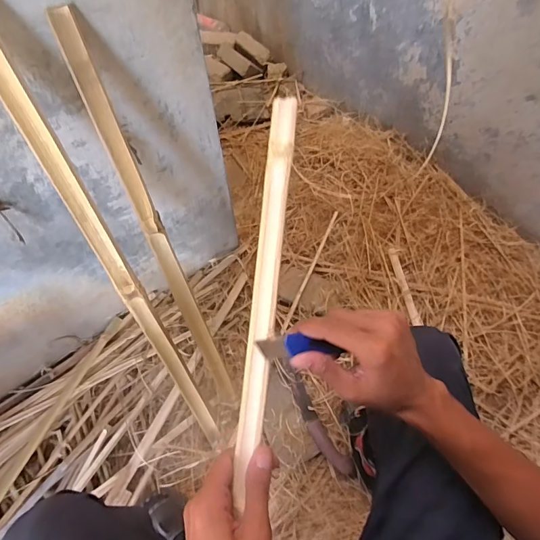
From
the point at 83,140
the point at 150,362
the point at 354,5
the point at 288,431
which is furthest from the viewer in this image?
the point at 354,5

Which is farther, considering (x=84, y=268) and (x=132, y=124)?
(x=84, y=268)

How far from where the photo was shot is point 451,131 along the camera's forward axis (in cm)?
117.3

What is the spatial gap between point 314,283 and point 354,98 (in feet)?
2.532

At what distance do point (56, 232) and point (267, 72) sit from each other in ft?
3.958

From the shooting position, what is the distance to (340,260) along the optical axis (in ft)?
3.621

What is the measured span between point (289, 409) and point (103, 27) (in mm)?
785

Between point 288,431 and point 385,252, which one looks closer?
point 288,431

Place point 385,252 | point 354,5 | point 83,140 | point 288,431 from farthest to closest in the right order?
point 354,5 > point 385,252 > point 288,431 > point 83,140

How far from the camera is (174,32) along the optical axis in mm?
621

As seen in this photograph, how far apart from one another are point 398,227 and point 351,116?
0.532 meters

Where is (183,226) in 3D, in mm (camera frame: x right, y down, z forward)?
(-214, -107, 959)

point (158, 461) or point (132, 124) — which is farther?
point (158, 461)

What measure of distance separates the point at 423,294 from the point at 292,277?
0.348 m

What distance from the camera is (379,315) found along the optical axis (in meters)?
0.370

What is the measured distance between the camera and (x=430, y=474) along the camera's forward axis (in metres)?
0.461

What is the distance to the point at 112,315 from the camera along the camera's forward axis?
102.0 cm

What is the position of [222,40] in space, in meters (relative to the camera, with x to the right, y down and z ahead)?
(-0.203, -0.988, 1.684)

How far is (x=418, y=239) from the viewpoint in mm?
1125

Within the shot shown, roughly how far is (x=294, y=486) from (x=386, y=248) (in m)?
0.654

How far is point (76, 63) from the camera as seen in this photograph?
539 mm

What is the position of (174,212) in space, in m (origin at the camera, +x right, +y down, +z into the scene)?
(-0.224, -0.135, 0.912)

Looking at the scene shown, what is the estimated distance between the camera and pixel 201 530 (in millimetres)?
304
